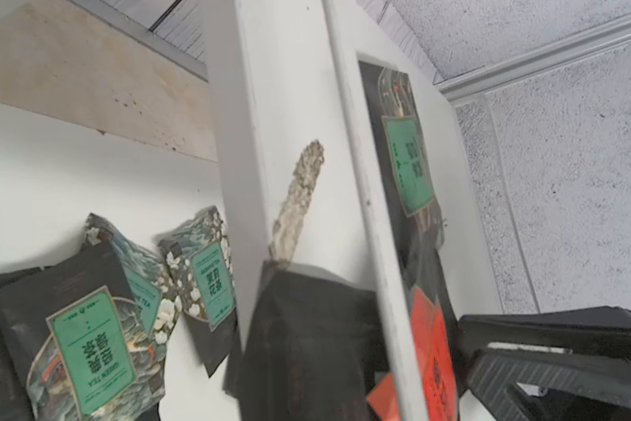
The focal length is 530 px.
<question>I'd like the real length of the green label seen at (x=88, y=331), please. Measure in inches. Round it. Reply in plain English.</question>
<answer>It measures roughly 2 inches.</answer>
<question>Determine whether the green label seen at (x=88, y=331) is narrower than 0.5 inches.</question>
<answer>no</answer>
